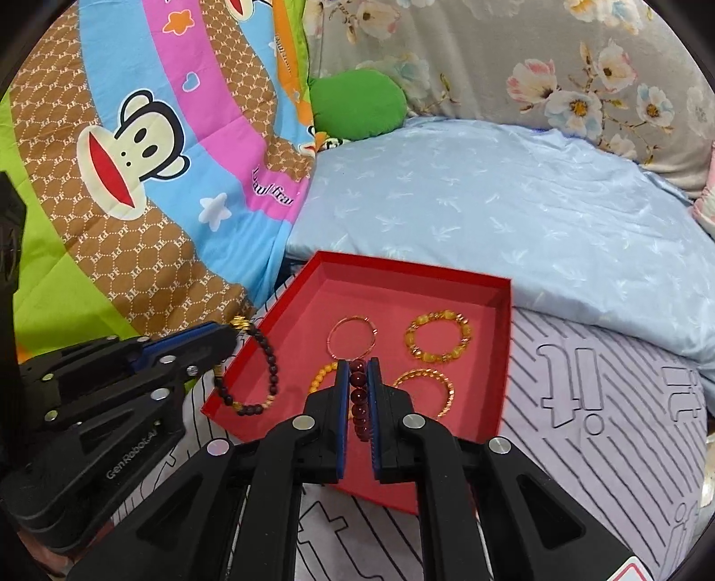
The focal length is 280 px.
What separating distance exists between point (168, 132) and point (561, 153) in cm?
93.5

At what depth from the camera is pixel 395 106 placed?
75.8 centimetres

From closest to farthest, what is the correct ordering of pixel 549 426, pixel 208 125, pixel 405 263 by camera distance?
1. pixel 549 426
2. pixel 405 263
3. pixel 208 125

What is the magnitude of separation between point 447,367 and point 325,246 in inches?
8.79

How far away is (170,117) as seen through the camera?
0.977ft

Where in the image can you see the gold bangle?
(352, 336)

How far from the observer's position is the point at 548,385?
220 mm

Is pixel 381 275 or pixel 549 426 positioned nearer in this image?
pixel 549 426

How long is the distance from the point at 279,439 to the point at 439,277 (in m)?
0.266

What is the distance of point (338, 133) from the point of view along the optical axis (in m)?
0.740

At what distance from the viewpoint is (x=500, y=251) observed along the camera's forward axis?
31.5 cm

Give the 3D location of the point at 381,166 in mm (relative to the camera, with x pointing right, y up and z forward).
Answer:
(50, 291, 552)

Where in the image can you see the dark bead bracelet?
(262, 373)

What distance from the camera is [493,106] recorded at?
68.3 cm

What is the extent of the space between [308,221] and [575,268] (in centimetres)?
39.6

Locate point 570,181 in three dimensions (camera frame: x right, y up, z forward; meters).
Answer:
(0.479, 0.270, 0.445)

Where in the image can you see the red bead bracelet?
(358, 403)

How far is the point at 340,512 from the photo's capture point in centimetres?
17.8

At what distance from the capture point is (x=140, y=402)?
0.221ft

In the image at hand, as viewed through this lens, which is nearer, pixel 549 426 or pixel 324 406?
pixel 324 406
